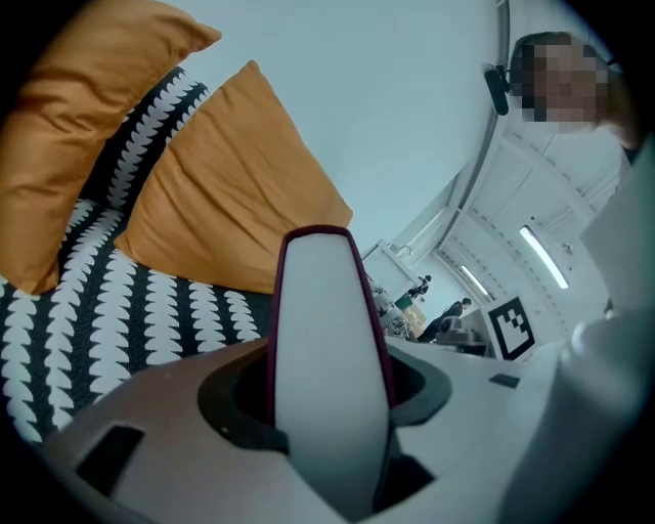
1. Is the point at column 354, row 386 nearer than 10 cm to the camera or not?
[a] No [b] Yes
[b]
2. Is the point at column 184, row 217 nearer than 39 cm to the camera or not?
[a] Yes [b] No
[a]
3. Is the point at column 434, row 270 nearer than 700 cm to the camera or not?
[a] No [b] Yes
[b]
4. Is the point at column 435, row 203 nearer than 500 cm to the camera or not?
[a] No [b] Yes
[b]
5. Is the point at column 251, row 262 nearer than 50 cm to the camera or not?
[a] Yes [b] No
[a]
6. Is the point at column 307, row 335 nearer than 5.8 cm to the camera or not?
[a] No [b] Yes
[a]
